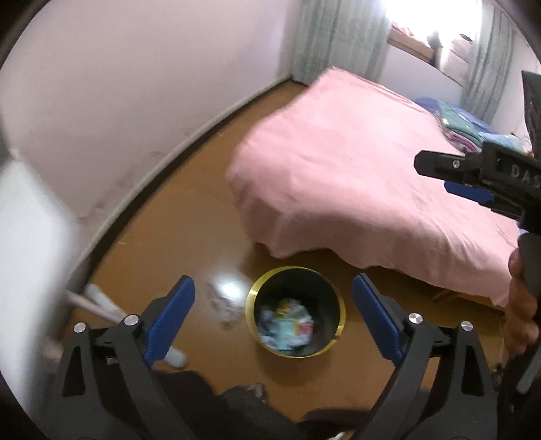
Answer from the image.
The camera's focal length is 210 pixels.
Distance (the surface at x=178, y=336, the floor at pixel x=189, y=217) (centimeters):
52
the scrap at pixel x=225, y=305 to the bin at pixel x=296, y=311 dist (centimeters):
25
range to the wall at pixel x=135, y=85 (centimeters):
55
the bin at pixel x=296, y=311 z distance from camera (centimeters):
64
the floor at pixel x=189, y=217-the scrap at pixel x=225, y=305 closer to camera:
scrap
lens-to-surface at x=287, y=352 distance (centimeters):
57
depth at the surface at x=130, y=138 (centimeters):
67
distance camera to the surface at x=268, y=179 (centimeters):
51
